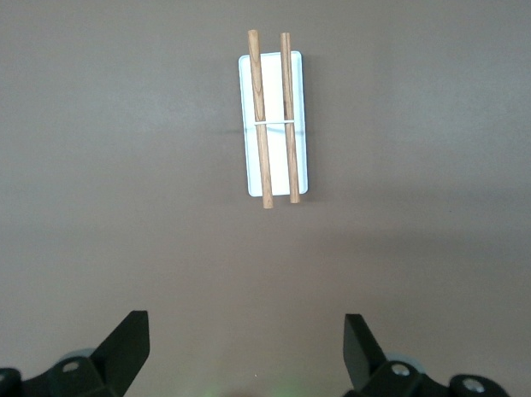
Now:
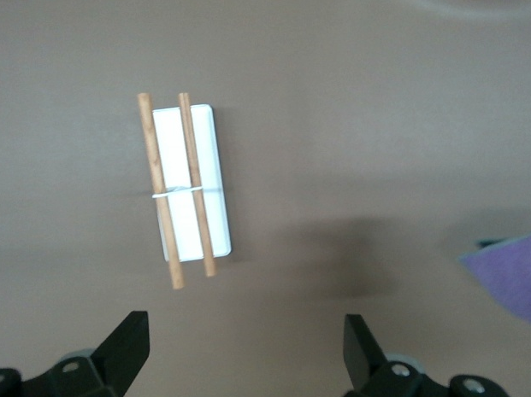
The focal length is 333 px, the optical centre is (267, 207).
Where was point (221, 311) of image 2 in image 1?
[293, 245]
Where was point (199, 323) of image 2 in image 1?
[272, 255]
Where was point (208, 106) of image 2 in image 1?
[298, 53]
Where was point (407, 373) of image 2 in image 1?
on the gripper
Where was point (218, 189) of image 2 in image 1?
[301, 132]
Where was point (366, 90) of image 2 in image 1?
[452, 42]
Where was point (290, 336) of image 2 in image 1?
[354, 276]
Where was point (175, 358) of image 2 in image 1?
[248, 284]
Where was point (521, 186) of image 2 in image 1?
out of view
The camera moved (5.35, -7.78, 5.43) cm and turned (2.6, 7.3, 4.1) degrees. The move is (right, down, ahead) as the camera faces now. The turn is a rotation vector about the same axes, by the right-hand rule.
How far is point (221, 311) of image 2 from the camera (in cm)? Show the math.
In image 1: (293, 245)
Lens distortion: small
Without the rotation = (293, 245) rotated by (-2.6, -7.3, -4.1) degrees = (254, 260)
Disparity in y = 260 − 311 = -51 px
Pixels from centre = 260 − 207 = 53 px
Depth = (focal length × move down − pixels from centre × move ahead) / disparity = (333 × (-7.78) − 53 × 5.43) / (-51) = (-2590.74 − 287.79) / (-51) = -2878.53 / (-51) = 56.4 cm
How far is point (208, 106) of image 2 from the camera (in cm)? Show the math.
In image 1: (298, 53)
Lens distortion: small
Without the rotation = (298, 53) rotated by (-2.6, -7.3, -4.1) degrees = (245, 71)
Disparity in x = 245 − 208 = 37 px
Pixels from centre = 245 − 267 = -22 px
Depth = (focal length × move right − pixels from centre × move ahead) / disparity = (333 × 5.35 − (-22) × 5.43) / 37 = (1781.55 − (-119.46)) / 37 = 1901.01 / 37 = 51.4 cm
